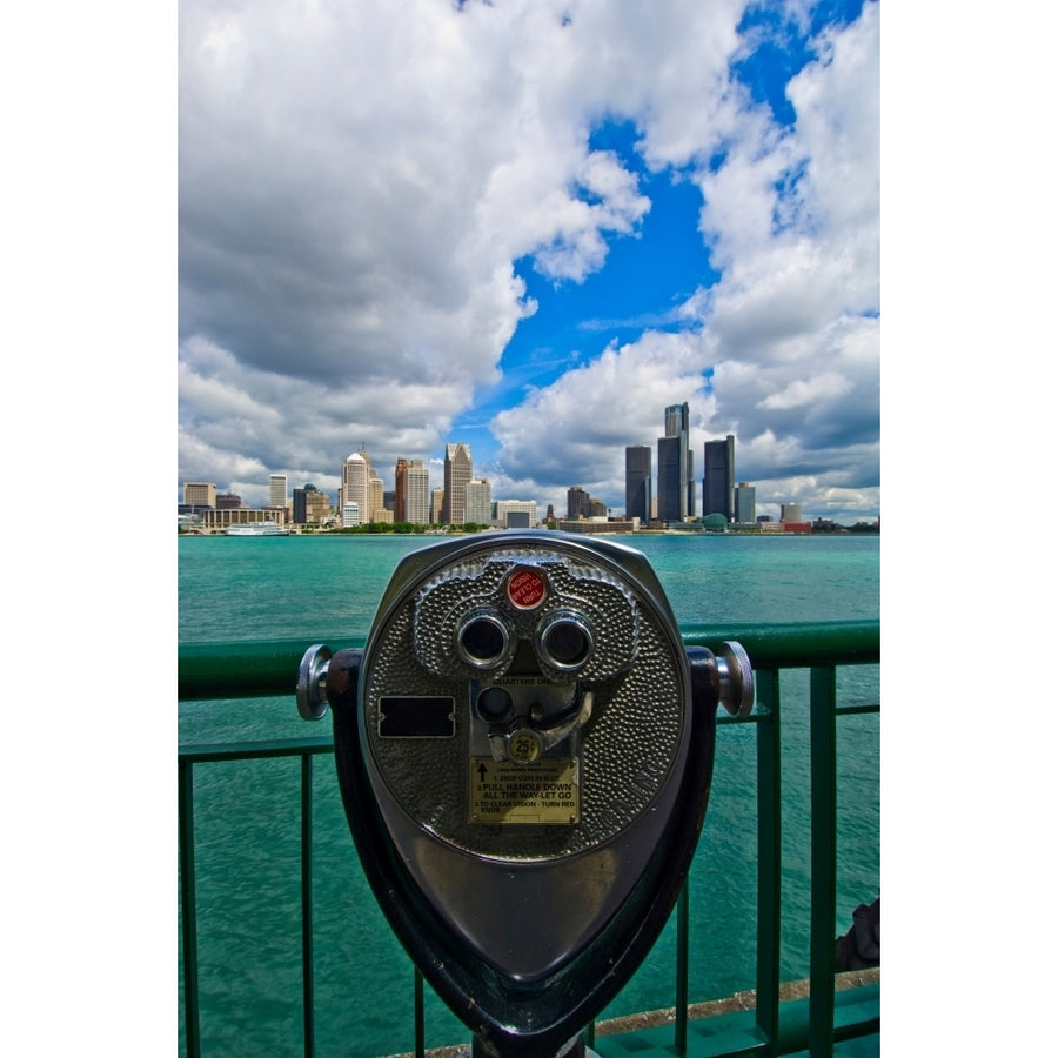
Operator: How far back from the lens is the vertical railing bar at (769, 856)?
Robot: 1537 millimeters
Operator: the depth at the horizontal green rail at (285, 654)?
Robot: 1313 millimeters
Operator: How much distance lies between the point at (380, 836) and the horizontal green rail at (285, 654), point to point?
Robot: 374 millimeters
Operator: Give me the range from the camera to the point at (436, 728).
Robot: 997 millimeters
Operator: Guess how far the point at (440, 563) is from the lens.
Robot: 1010 millimeters
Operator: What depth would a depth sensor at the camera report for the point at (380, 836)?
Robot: 1041 millimeters
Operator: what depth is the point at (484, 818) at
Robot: 998 millimeters
